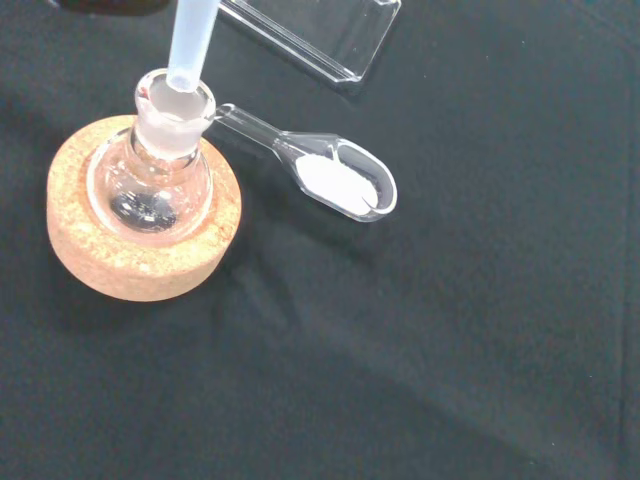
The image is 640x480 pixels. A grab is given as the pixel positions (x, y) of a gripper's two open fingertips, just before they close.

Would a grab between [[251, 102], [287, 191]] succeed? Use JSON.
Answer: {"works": false, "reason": "slips"}

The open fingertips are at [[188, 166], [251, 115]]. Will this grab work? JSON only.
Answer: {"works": false, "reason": "off_balance"}

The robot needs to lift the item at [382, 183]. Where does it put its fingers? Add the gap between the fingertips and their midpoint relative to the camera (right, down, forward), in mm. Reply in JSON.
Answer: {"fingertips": [[337, 242], [381, 154]], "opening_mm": 72, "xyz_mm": [21, -25, 337]}

